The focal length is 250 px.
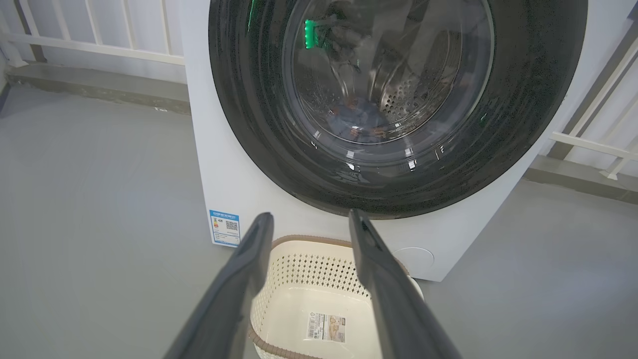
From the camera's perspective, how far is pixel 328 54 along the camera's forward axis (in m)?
0.362

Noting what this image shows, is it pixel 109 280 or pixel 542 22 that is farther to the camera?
pixel 109 280

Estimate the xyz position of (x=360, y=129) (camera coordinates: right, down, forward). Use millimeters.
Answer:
(73, -75, 419)

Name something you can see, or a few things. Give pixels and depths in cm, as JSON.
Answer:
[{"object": "clothes", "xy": [361, 119], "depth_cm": 41.2}]

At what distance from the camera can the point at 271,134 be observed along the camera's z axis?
38.1 centimetres

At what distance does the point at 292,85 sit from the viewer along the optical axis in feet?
1.229

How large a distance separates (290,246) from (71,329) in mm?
426

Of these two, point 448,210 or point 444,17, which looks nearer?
point 444,17

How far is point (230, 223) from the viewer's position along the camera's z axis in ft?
1.786

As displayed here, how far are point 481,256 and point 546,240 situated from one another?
0.315 meters

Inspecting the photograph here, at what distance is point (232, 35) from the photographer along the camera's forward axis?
1.013 ft

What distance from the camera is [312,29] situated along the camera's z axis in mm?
336

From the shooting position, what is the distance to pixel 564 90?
0.289 metres

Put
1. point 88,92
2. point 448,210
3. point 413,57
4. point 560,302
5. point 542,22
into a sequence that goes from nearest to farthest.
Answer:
1. point 542,22
2. point 413,57
3. point 448,210
4. point 560,302
5. point 88,92

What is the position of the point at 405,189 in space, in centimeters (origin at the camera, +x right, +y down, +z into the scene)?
(14.7, 2.7, 40.5)

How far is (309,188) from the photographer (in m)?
0.421

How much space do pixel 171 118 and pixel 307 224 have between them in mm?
950

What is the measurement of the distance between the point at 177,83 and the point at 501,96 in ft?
4.411
